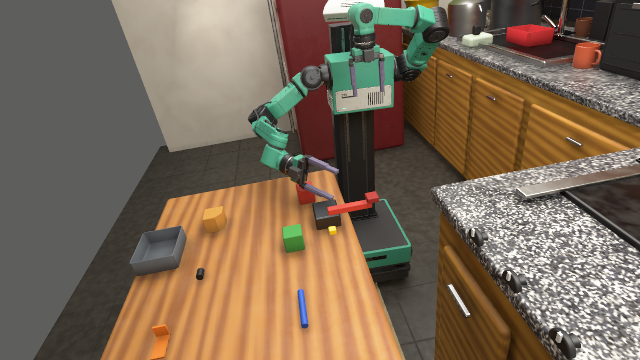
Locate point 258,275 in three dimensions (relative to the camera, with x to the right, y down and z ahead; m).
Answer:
(-0.161, 0.250, 0.947)

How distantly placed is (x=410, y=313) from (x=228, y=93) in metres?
2.744

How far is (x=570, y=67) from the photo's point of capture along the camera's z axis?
5.463 ft

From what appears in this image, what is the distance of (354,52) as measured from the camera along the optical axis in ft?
3.647

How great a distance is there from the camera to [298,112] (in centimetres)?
289.2

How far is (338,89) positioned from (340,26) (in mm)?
288

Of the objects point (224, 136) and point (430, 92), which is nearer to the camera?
point (430, 92)

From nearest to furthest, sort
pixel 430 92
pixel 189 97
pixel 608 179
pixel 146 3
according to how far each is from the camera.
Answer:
pixel 608 179 → pixel 430 92 → pixel 146 3 → pixel 189 97

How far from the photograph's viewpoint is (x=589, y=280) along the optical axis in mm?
653

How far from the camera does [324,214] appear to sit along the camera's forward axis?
1064 millimetres

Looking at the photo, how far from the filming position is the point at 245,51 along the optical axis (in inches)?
134.59

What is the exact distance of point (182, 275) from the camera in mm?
987

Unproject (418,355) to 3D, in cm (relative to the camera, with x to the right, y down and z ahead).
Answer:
(41.4, 73.7, 152.0)

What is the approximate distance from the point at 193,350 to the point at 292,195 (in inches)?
23.75

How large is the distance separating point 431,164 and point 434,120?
0.345 meters

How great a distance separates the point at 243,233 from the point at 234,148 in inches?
104.83

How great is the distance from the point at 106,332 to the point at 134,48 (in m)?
2.501

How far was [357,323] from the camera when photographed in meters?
0.781

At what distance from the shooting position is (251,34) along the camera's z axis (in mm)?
3354

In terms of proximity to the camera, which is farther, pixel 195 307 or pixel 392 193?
pixel 392 193

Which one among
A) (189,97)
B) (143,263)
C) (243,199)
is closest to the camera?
(143,263)

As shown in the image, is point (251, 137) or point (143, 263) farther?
point (251, 137)

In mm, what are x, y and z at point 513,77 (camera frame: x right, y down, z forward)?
(959, -508, 1795)
